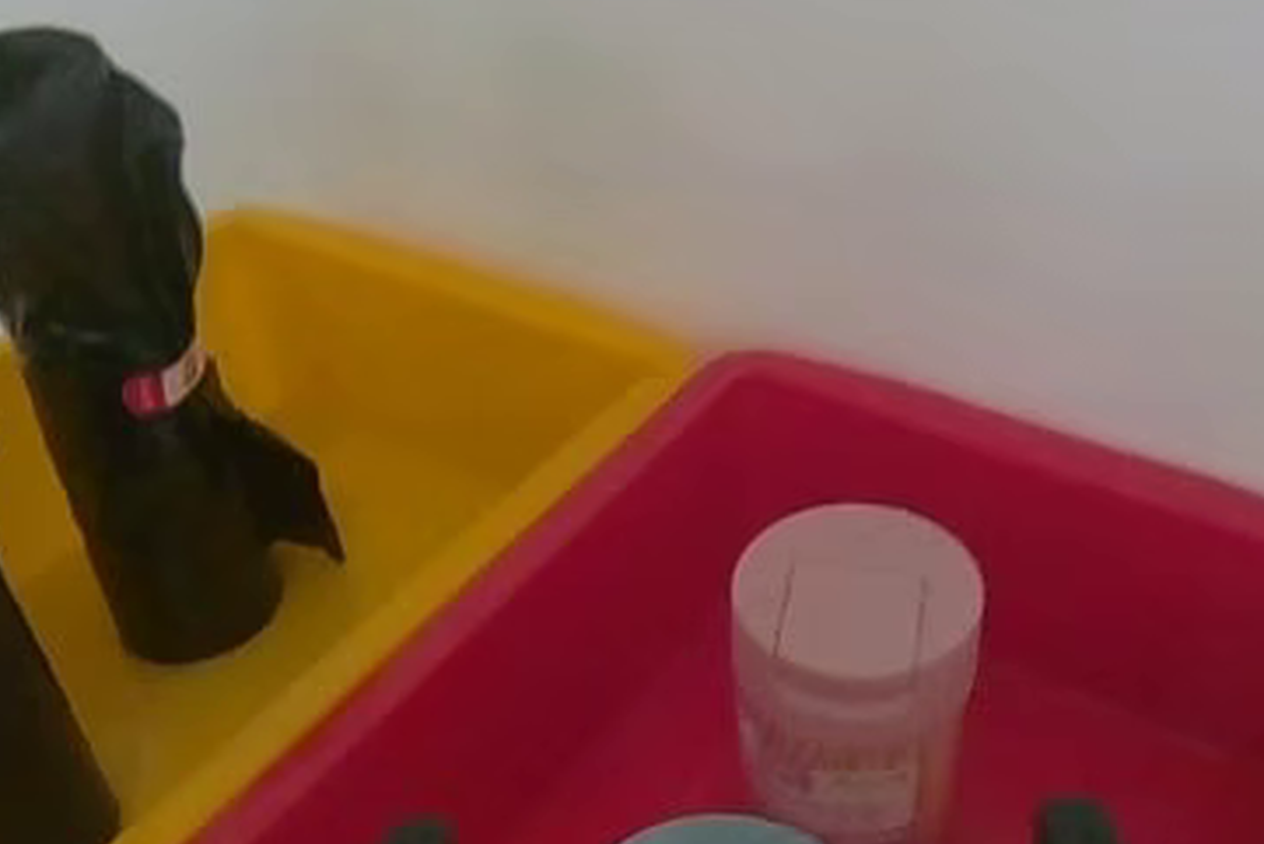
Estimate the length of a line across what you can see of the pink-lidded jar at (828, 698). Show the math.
Physical size ~ 4.5 cm
Edge pixels: (737, 698), (968, 698)
Apparent size = 968 - 737 = 231 px
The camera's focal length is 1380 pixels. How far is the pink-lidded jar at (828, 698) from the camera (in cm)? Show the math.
Distance = focal length * physical size / apparent size = 1380 * 4.5 / 231 = 26.9 cm
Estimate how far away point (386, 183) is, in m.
0.419
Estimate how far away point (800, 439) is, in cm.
35.3
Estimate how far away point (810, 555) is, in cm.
27.8
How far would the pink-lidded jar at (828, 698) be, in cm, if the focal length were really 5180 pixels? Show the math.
Distance = focal length * physical size / apparent size = 5180 * 4.5 / 231 = 100.9 cm
